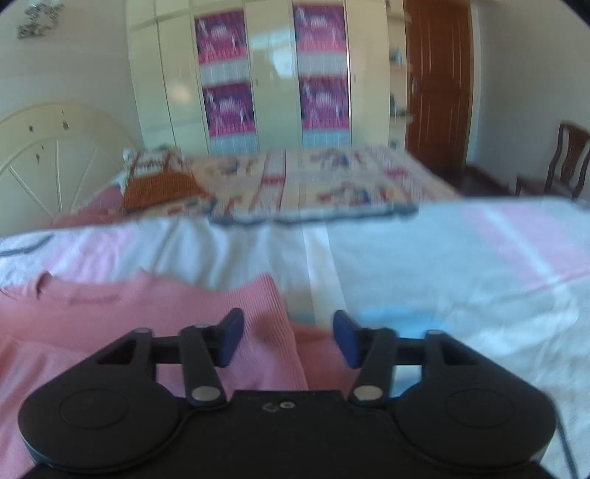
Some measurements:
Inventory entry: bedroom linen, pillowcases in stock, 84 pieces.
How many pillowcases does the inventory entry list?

The entry lists 84 pieces.

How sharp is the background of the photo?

Soft and slightly blurry

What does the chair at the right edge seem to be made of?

It seems to be made of dark wood.

How far into the scene is the point near 332,184, counting from the camera? Round it. Answer in a sentence.

The image puts the point near 332,184 at a depth of 1.1 m.

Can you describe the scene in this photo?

A black two-fingered gripper is in the foreground over a bed with a pale striped cover, with pink fabric lying under and behind it. Farther back are a patterned bedspread, a cream headboard and a wardrobe with purple panels. A brown door and a wooden chair are on the right.

